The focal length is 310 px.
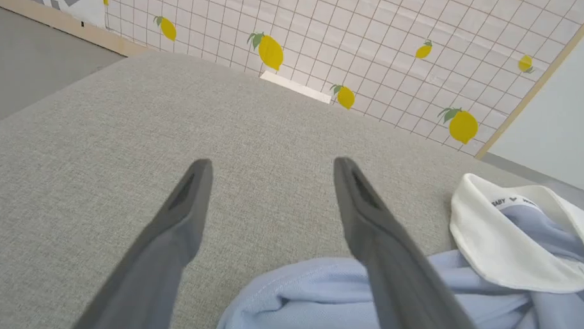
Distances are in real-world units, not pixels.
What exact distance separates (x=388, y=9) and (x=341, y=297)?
77.3cm

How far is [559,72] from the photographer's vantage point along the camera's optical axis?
93.7cm

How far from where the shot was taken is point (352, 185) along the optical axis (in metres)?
0.095

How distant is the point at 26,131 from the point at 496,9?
91.8 centimetres

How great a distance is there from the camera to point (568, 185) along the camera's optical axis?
3.764ft

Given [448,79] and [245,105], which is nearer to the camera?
[245,105]

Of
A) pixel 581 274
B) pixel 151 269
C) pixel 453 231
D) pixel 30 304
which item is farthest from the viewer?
pixel 453 231

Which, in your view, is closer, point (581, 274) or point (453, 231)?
point (581, 274)

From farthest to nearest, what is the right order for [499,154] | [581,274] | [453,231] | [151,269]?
[499,154]
[453,231]
[581,274]
[151,269]

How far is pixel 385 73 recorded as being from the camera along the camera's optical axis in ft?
2.860

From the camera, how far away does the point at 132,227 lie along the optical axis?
206mm

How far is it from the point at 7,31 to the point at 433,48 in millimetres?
1343

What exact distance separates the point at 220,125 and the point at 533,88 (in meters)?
0.858

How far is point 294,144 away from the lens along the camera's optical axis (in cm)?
32.9

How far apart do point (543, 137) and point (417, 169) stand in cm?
97.6

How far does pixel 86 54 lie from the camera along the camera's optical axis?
0.962 m

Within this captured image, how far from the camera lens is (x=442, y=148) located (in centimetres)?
44.0

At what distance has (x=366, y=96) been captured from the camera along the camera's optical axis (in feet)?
3.033

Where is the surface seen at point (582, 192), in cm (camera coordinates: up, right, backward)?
(-9.8, 101.0, -115.2)

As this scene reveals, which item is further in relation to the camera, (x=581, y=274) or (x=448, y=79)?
(x=448, y=79)

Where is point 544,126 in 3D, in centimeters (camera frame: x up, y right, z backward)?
(12.3, 80.2, -104.2)

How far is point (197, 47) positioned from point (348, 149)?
0.762m

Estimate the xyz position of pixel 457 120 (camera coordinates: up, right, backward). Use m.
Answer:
(0.125, 0.463, -0.911)
